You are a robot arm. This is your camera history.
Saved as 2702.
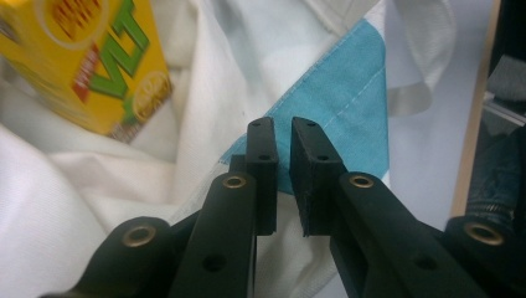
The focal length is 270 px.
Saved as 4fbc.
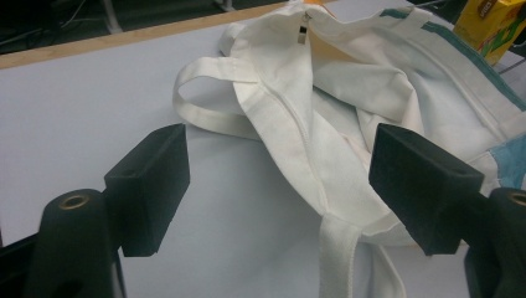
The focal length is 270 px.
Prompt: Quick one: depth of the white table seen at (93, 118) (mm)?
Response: Somewhere near 288 mm.

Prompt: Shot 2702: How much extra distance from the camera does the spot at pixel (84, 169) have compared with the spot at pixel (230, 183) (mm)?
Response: It's 33 mm farther away.

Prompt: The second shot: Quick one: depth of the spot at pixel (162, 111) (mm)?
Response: 309 mm or so.

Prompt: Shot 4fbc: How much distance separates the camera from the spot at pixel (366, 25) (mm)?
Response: Somewhere near 291 mm.

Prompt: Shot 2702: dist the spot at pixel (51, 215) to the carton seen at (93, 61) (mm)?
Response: That's roughly 78 mm.

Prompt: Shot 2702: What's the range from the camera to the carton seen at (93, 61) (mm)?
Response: Roughly 131 mm.

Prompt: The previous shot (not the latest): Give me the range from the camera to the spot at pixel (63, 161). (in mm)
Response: Maybe 108 mm.

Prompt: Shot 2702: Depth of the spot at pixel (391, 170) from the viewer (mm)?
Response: 198 mm from the camera.

